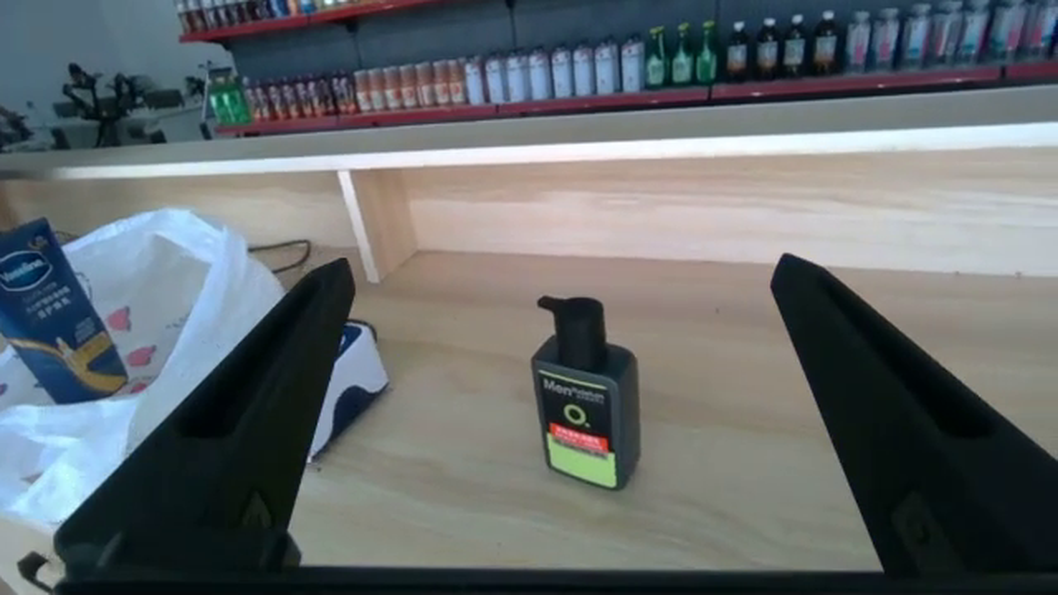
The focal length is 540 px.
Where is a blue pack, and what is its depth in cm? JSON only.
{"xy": [53, 329], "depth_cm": 53.9}
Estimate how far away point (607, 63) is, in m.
2.066
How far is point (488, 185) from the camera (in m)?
0.724
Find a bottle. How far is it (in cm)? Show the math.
Location: (586, 371)
Opposite edges: (535, 395), (636, 391)
Size in the image = sqrt((636 - 535)^2 + (395 - 391)^2) = 101 px
True size ≈ 6.8 cm
Distance = focal length * true size / size in the image = 540 * 6.8 / 101 = 36.4 cm
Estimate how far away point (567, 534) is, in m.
0.353
